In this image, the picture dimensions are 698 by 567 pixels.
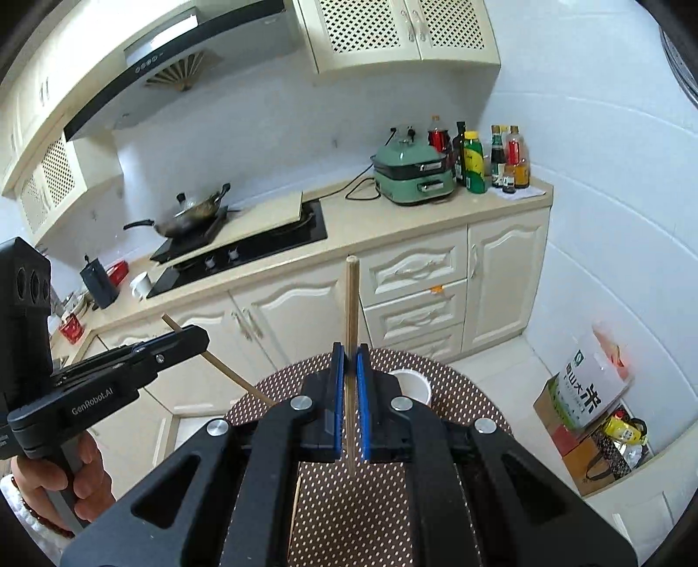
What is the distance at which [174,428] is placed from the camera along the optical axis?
3.740ft

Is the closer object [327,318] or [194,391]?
[327,318]

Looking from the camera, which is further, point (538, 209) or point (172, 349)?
point (538, 209)

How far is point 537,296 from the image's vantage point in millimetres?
1028

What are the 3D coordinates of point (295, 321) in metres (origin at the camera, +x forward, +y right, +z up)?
(0.913, -0.179, -0.129)

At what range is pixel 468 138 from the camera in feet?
2.604

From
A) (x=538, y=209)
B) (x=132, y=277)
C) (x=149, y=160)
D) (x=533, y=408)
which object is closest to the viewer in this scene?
(x=538, y=209)

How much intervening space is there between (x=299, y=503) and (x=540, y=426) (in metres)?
1.068

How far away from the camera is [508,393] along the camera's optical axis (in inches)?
39.62

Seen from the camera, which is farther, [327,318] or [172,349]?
[327,318]

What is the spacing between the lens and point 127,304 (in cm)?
86.2

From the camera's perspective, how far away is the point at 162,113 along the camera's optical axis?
0.861 metres

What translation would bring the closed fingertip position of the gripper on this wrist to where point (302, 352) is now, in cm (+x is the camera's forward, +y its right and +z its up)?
(87.0, -17.3, -22.3)

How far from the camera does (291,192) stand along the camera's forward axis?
1.213 metres

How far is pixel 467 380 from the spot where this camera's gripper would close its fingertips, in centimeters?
39.5

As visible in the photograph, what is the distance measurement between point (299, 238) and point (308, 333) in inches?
13.28

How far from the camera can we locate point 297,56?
2.793ft

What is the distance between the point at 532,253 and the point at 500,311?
302 millimetres

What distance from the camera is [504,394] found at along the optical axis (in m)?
1.011

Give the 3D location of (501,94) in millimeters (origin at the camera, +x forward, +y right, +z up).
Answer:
(784, 646, 801)

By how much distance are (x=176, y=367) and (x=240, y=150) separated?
1.021 m

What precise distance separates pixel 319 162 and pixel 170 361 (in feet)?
3.909

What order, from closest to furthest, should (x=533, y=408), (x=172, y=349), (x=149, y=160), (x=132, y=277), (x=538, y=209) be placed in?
1. (x=172, y=349)
2. (x=538, y=209)
3. (x=533, y=408)
4. (x=149, y=160)
5. (x=132, y=277)

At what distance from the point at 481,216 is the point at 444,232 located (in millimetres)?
144

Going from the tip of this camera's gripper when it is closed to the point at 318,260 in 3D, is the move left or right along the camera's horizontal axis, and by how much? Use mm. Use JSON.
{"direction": "left", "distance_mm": 88}

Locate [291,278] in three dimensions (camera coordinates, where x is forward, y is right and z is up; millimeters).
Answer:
(816, -172, 17)

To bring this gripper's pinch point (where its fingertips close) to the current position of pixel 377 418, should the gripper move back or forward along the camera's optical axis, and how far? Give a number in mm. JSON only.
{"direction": "back", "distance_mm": 55}
